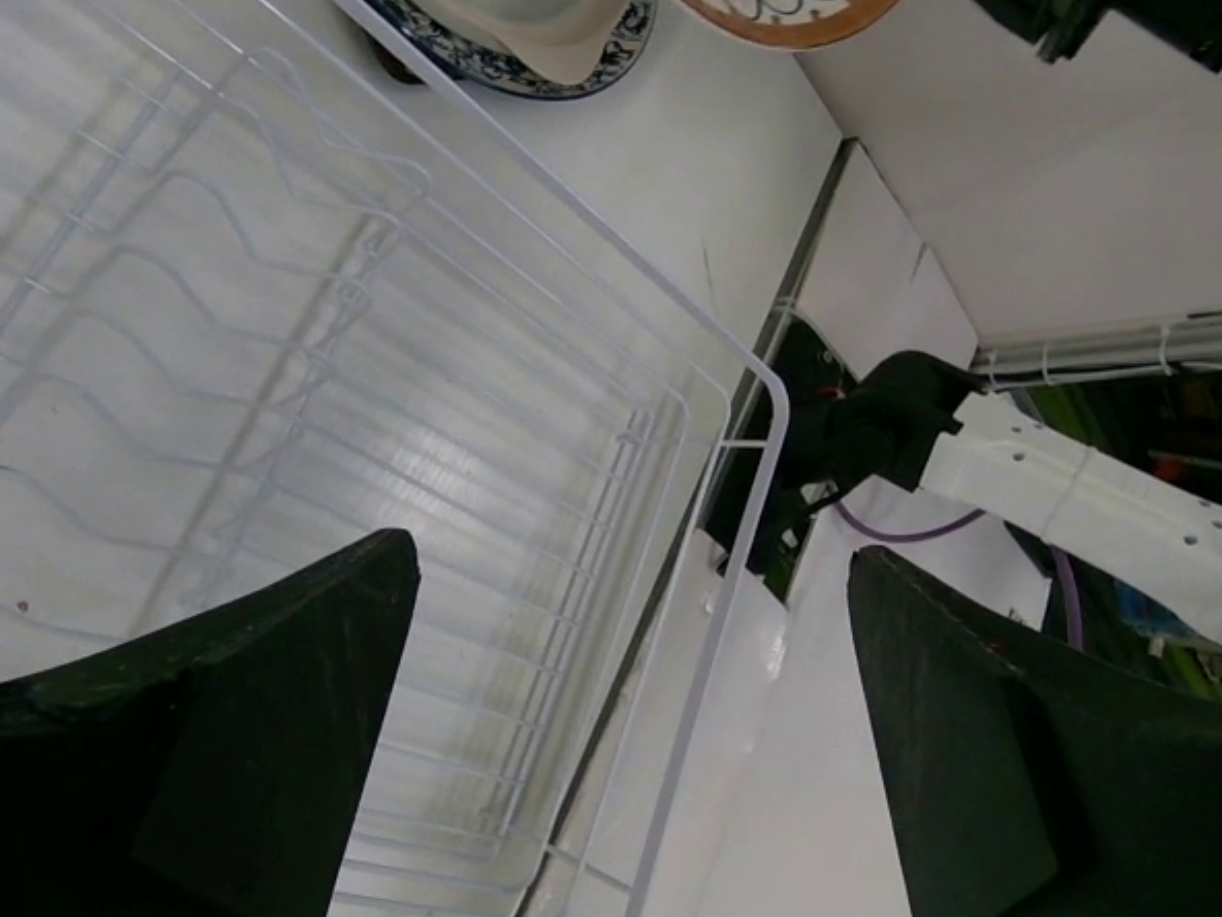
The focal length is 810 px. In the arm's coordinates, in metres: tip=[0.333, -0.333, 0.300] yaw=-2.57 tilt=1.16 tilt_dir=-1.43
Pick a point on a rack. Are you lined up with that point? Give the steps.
Rack: pixel (304, 321)
Spot straight below the gripper: (203, 544)
Gap right in the picture ~ 0.036 m
Gap up in the picture ~ 0.108 m
Picture right, in the arm's axes = (cos(yaw), sin(yaw)) = (cos(-2.57), sin(-2.57)) = (-0.841, -0.541)
Picture up, in the arm's axes = (-sin(yaw), cos(yaw)) = (0.541, -0.841)
Move = gap right * picture right + gap up * picture up = 0.036 * (-0.841, -0.541) + 0.108 * (0.541, -0.841) = (0.028, -0.110) m
Target = tip + move = (0.333, -0.333) + (0.028, -0.110) = (0.361, -0.443) m
Distance to move = sqrt(0.028**2 + (-0.110)**2) = 0.114 m
Lined up (within 0.02 m)? 0.114 >= 0.02, so no
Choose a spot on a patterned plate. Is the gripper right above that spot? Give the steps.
Patterned plate: pixel (465, 60)
Spot straight below the gripper: (203, 544)
Gap right in the picture ~ 0.093 m
Gap up in the picture ~ 0.246 m
Picture right, in the arm's axes = (cos(yaw), sin(yaw)) = (cos(-2.57), sin(-2.57)) = (-0.841, -0.541)
Picture up, in the arm's axes = (-sin(yaw), cos(yaw)) = (0.541, -0.841)
Move = gap right * picture right + gap up * picture up = 0.093 * (-0.841, -0.541) + 0.246 * (0.541, -0.841) = (0.055, -0.257) m
Target = tip + move = (0.333, -0.333) + (0.055, -0.257) = (0.388, -0.590) m
Distance to move = sqrt(0.055**2 + (-0.257)**2) = 0.263 m
Lined up (within 0.02 m)? 0.263 >= 0.02, so no
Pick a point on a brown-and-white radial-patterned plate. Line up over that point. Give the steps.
Brown-and-white radial-patterned plate: pixel (799, 5)
Spot straight below the gripper: (203, 544)
Gap right in the picture ~ 0.149 m
Gap up in the picture ~ 0.219 m
Picture right, in the arm's axes = (cos(yaw), sin(yaw)) = (cos(-2.57), sin(-2.57)) = (-0.841, -0.541)
Picture up, in the arm's axes = (-sin(yaw), cos(yaw)) = (0.541, -0.841)
Move = gap right * picture right + gap up * picture up = 0.149 * (-0.841, -0.541) + 0.219 * (0.541, -0.841) = (-0.007, -0.265) m
Target = tip + move = (0.333, -0.333) + (-0.007, -0.265) = (0.326, -0.598) m
Distance to move = sqrt((-0.007)**2 + (-0.265)**2) = 0.265 m
Lined up already (within 0.02 m)? 0.265 >= 0.02, so no
